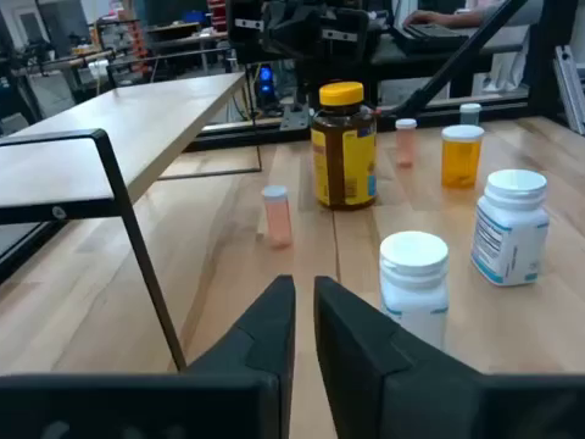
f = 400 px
Prompt: From this vantage point, how far off is the spot at pixel (167, 274)?
Response: 38.9 cm

Prompt: Is the spot at pixel (232, 187) or the spot at pixel (562, 320) the nearer one?
Response: The spot at pixel (562, 320)

Prompt: Tell me which of the spot at pixel (568, 262) and the spot at pixel (514, 39) sits nearer to the lens.
Response: The spot at pixel (568, 262)

Prompt: Which is further off, the spot at pixel (195, 162) or the spot at pixel (211, 204)?
Response: The spot at pixel (195, 162)

Prompt: how far apart the spot at pixel (562, 320) and the spot at pixel (514, 39)
Response: 62.3 cm

